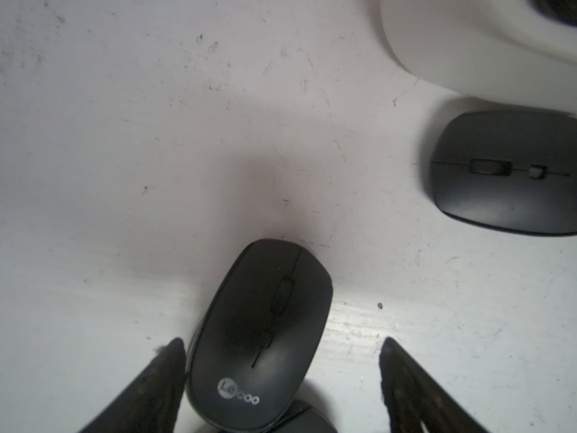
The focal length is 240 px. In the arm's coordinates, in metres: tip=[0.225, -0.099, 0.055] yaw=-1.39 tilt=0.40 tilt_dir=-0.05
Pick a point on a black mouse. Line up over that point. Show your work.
Black mouse: pixel (258, 337)
Going straight down, the gripper lands at: (276, 322)
Gap right in the picture ≈ -0.008 m
Gap up in the picture ≈ -0.006 m
Picture right, in the arm's axes = (cos(yaw), sin(yaw)) = (cos(-1.39), sin(-1.39)) = (0.180, -0.984)
Picture up, in the arm's axes = (-sin(yaw), cos(yaw)) = (0.984, 0.180)
Move = gap right × picture right + gap up × picture up = -0.008 × (0.180, -0.984) + (-0.006) × (0.984, 0.180) = (-0.007, 0.007) m
New position = tip + move = (0.225, -0.099) + (-0.007, 0.007) = (0.218, -0.092) m
Distance to move = √((-0.007)² + 0.007²) = 0.010 m
Lined up before the move (within 0.02 m)? 0.010 < 0.02, so yes
